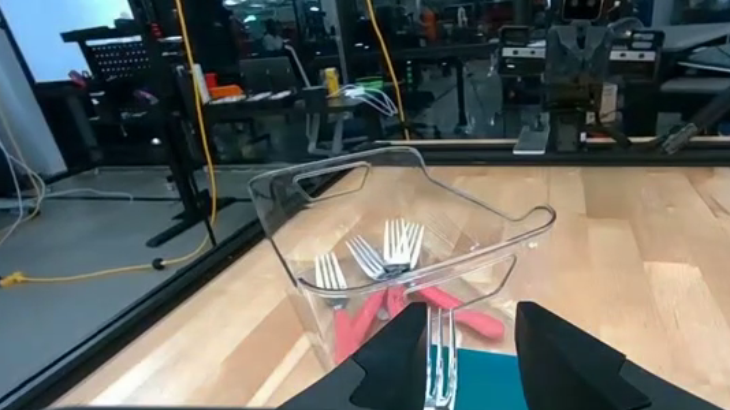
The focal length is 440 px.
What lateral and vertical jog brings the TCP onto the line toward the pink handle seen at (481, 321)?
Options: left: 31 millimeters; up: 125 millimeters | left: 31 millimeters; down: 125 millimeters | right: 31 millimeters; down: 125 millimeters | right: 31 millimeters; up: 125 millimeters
right: 31 millimeters; down: 125 millimeters
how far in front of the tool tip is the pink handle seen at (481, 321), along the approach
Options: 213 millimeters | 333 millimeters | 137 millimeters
213 millimeters
